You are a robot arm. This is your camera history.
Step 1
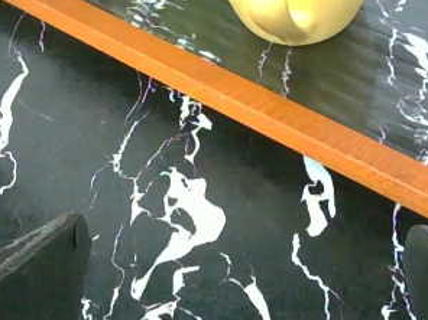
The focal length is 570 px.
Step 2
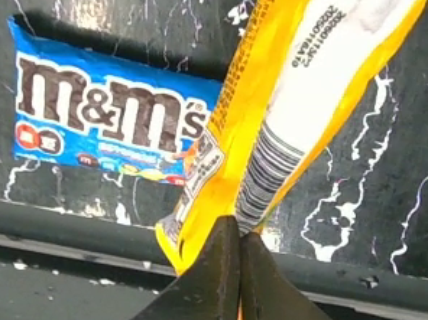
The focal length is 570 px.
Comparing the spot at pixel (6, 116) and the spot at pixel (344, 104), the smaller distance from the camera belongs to the spot at pixel (344, 104).
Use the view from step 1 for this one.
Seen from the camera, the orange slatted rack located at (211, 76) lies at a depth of 0.24 m.
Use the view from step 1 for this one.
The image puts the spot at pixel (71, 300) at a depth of 0.14 m.
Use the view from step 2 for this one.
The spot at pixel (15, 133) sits 0.26 m from the camera.
